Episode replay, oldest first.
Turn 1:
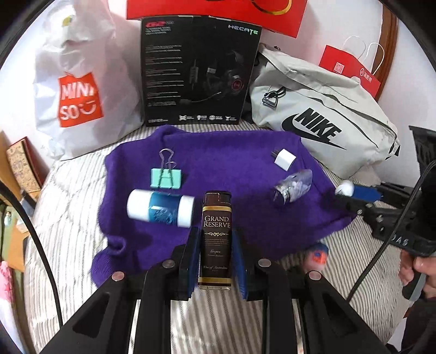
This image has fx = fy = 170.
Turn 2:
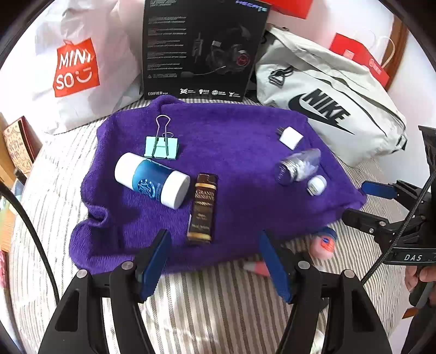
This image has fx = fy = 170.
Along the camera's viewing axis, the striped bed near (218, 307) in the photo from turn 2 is 5.0 in out.
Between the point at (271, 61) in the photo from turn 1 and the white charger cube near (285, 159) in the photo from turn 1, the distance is 7.5 in.
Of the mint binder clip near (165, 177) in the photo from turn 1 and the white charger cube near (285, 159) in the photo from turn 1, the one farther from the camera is the white charger cube.
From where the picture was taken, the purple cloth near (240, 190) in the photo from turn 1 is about 9.5 in away.
